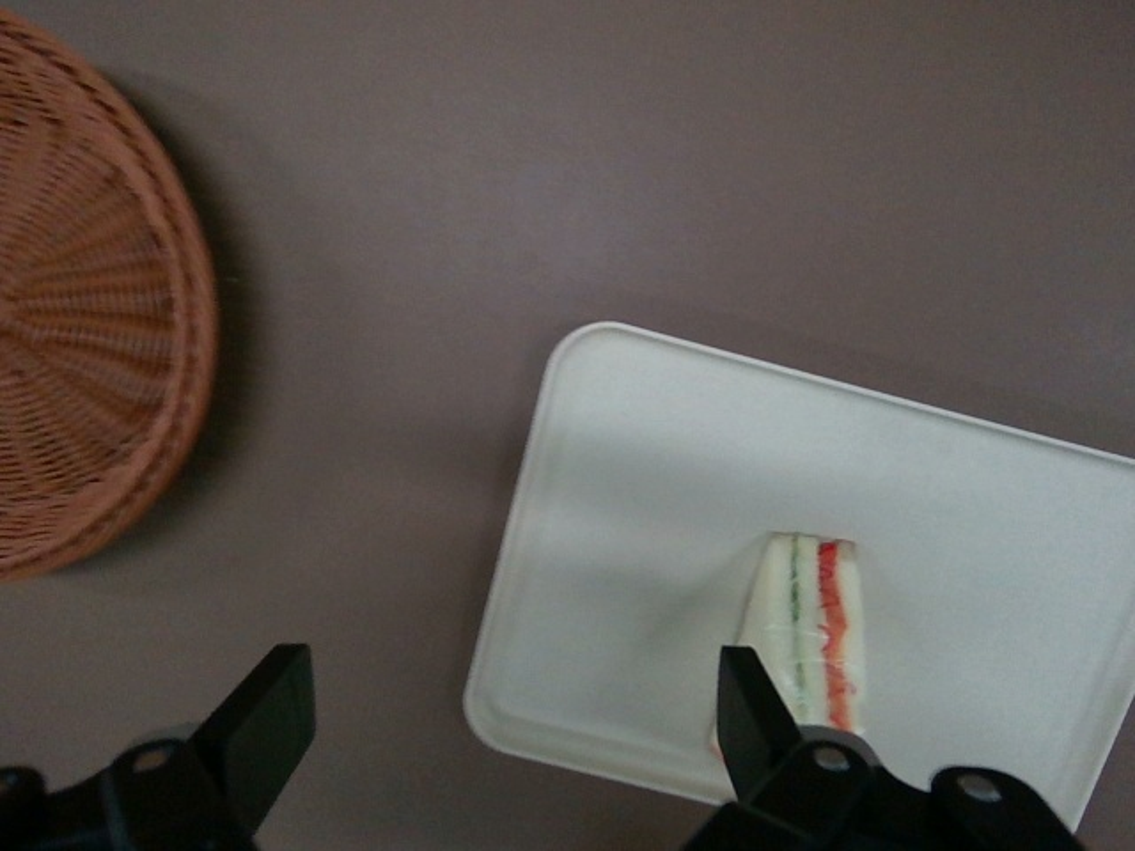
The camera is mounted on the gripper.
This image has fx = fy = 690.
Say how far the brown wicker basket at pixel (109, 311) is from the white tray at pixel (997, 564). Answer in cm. 52.0
